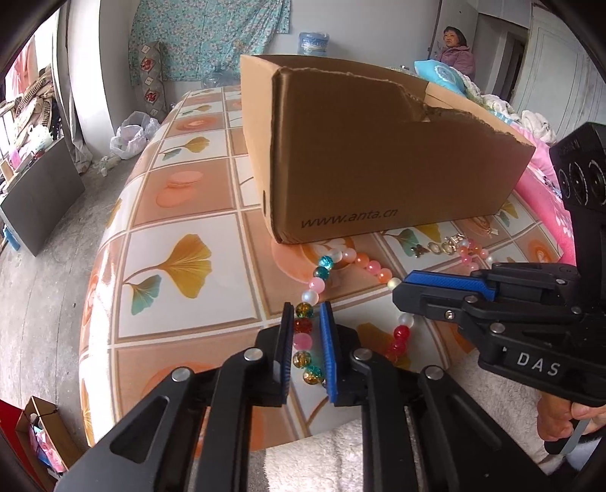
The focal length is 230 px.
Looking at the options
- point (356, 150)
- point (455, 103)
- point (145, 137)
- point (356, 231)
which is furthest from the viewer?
point (145, 137)

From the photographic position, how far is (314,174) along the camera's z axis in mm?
127

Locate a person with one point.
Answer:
(455, 53)

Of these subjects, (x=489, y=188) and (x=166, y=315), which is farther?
(x=489, y=188)

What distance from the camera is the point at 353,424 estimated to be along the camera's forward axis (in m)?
0.109

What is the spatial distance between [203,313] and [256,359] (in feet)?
0.244

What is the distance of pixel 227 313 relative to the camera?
0.134m

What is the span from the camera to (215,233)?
174 mm

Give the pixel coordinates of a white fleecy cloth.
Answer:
(322,462)

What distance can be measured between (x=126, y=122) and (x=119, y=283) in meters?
1.835

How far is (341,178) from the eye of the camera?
0.134 m

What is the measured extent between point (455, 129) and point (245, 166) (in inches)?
8.10

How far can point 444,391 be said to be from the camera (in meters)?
0.054

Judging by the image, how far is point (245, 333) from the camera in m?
0.128

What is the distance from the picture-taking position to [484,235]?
210 mm

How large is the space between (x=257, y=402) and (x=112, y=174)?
1.676 metres

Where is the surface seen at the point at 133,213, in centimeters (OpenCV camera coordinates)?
(-16.4, -4.0, 17.9)

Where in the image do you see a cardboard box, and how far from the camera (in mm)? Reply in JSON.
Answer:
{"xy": [379, 159], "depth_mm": 128}

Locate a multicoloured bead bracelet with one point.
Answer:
(343,265)

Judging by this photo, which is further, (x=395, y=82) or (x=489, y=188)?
(x=395, y=82)

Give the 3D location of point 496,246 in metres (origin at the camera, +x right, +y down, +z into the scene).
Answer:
(0.223, -0.011, 0.202)
